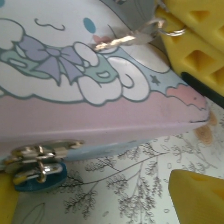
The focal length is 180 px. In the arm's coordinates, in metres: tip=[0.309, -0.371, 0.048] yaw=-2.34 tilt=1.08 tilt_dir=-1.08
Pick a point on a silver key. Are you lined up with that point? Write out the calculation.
Silver key: pixel (124, 40)
Where the gripper would land, going straight down: (70, 187)
Error right in the image ≈ -0.011 m, ignoring height (the point only appears right of the landing spot because of the viewpoint)
Error up in the image ≈ 0.046 m
Image right, in the arm's axes = (cos(yaw), sin(yaw)) = (cos(-2.34), sin(-2.34)) = (-0.696, -0.718)
Image up, in the arm's axes = (-sin(yaw), cos(yaw)) = (0.718, -0.696)
Move = error right * image right + error up * image up = -0.011 * (-0.696, -0.718) + 0.046 * (0.718, -0.696) = (0.041, -0.024) m
Target = tip + move = (0.309, -0.371) + (0.041, -0.024) = (0.350, -0.395) m
Length of the move = sqrt(0.041^2 + (-0.024)^2) = 0.048 m
Lined up (within 0.02 m)? 0.048 >= 0.02, so no
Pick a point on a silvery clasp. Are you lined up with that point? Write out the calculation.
Silvery clasp: pixel (43, 151)
Where the gripper would land, going straight down: (70, 187)
Error right in the image ≈ -0.033 m
Error up in the image ≈ 0.001 m
Image right, in the arm's axes = (cos(yaw), sin(yaw)) = (cos(-2.34), sin(-2.34)) = (-0.696, -0.718)
Image up, in the arm's axes = (-sin(yaw), cos(yaw)) = (0.718, -0.696)
Move = error right * image right + error up * image up = -0.033 * (-0.696, -0.718) + 0.001 * (0.718, -0.696) = (0.024, 0.023) m
Target = tip + move = (0.309, -0.371) + (0.024, 0.023) = (0.333, -0.348) m
Length of the move = sqrt(0.024^2 + 0.023^2) = 0.033 m
Lined up (within 0.02 m)? 0.033 >= 0.02, so no
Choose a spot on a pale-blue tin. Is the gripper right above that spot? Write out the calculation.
Pale-blue tin: pixel (79, 116)
Where the gripper would land, going straight down: (70, 187)
Error right in the image ≈ -0.029 m, ignoring height (the point only appears right of the landing spot because of the viewpoint)
Error up in the image ≈ 0.007 m
Image right, in the arm's axes = (cos(yaw), sin(yaw)) = (cos(-2.34), sin(-2.34)) = (-0.696, -0.718)
Image up, in the arm's axes = (-sin(yaw), cos(yaw)) = (0.718, -0.696)
Move = error right * image right + error up * image up = -0.029 * (-0.696, -0.718) + 0.007 * (0.718, -0.696) = (0.025, 0.016) m
Target = tip + move = (0.309, -0.371) + (0.025, 0.016) = (0.334, -0.355) m
Length of the move = sqrt(0.025^2 + 0.016^2) = 0.030 m
Lined up (within 0.02 m)? 0.030 >= 0.02, so no
